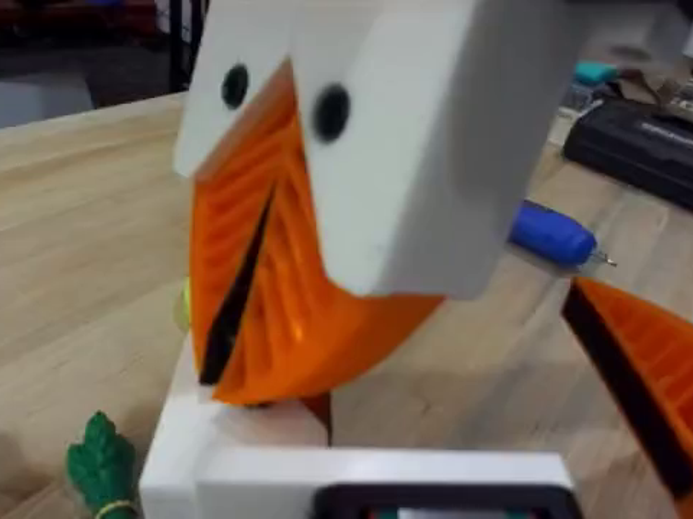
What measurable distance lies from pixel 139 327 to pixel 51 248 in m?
0.12

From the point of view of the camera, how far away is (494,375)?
1.285ft

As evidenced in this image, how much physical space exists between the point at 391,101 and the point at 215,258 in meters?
0.06

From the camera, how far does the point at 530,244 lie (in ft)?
1.73

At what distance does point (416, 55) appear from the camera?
0.208 ft

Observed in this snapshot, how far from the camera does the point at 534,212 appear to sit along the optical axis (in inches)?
20.88

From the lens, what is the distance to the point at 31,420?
0.29 m

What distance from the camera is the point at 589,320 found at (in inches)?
5.60

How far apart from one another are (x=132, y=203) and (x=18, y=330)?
0.18 meters

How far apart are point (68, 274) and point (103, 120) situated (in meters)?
0.29

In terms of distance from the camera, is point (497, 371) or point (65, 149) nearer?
point (497, 371)

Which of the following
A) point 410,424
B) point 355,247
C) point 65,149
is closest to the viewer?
point 355,247

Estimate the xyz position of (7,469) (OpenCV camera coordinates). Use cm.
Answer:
(-17.9, 11.1, 26.9)

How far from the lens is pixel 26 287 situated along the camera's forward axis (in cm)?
37.6

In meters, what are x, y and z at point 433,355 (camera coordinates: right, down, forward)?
(0.065, 0.072, 0.395)

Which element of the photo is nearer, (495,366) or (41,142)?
(495,366)

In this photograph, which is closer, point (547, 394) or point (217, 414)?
point (217, 414)

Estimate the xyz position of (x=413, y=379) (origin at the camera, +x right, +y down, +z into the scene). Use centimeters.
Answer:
(4.7, 8.5, 37.1)

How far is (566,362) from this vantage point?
41.9cm

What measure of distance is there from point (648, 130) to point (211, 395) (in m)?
0.83

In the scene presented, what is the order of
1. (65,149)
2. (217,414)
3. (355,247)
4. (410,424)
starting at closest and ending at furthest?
(355,247) → (217,414) → (410,424) → (65,149)

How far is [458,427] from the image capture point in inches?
13.67

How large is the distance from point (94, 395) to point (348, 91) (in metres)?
0.31
